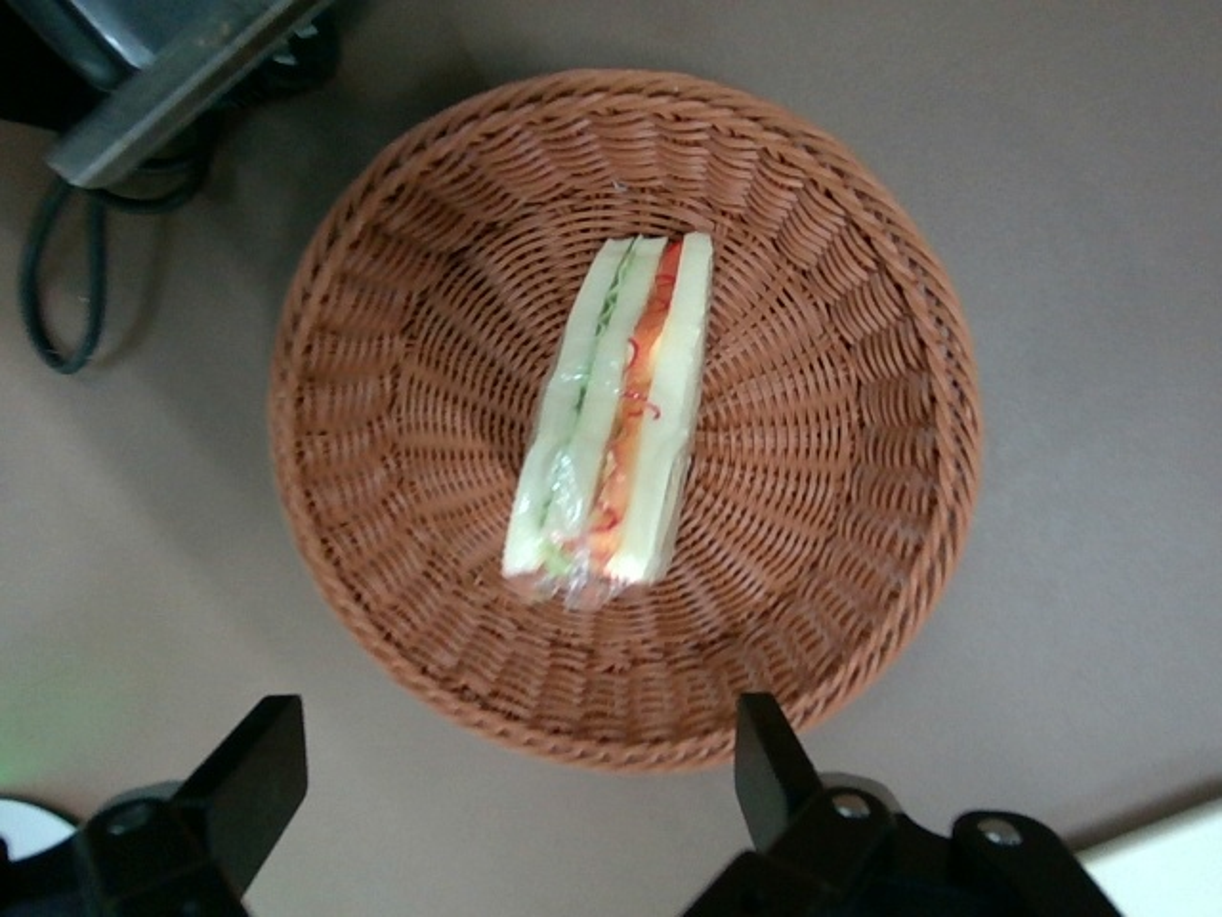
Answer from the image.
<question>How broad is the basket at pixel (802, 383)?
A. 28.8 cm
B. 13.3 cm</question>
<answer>A</answer>
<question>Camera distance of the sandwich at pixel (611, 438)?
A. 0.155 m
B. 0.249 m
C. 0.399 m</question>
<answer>B</answer>
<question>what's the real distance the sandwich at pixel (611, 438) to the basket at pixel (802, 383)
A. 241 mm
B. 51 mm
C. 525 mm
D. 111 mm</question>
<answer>D</answer>
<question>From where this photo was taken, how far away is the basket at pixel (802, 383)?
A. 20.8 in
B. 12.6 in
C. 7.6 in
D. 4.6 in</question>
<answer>B</answer>
